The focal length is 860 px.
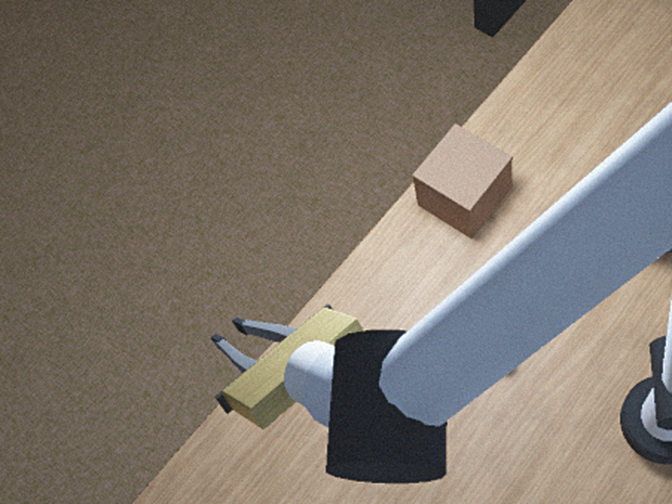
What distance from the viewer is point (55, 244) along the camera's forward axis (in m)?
2.246

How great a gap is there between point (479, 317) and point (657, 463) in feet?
2.248

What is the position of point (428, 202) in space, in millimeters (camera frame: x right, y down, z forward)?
(140, -73, 1275)

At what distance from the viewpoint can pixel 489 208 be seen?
1.265 m

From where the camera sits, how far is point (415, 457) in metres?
0.572

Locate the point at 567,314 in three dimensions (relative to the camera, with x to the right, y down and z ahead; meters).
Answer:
(0.143, 0.039, 0.517)

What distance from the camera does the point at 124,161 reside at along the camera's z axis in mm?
2319

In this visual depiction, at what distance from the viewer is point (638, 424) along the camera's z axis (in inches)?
42.78

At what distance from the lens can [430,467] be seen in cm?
57.8

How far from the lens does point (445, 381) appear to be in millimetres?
560

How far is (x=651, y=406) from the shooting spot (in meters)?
1.019

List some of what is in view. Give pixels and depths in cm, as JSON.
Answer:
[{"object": "box", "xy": [463, 180], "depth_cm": 121.2}]
